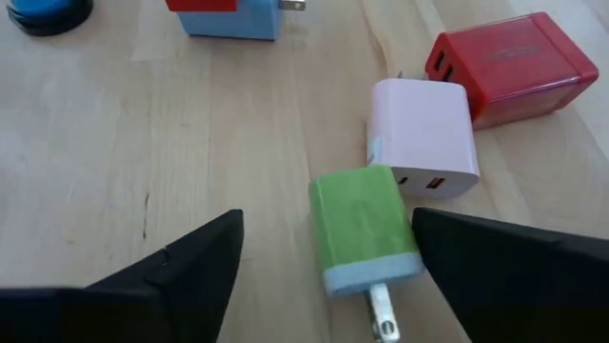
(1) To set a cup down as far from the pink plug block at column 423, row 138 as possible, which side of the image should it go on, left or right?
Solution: left
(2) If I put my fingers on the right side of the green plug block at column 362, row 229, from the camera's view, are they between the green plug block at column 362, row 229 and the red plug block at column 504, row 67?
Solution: yes
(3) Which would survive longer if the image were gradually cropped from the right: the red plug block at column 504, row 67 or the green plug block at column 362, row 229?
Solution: the green plug block
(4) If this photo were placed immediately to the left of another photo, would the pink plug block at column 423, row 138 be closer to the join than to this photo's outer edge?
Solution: yes
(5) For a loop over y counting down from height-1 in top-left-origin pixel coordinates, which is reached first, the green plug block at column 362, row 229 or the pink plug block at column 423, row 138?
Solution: the green plug block
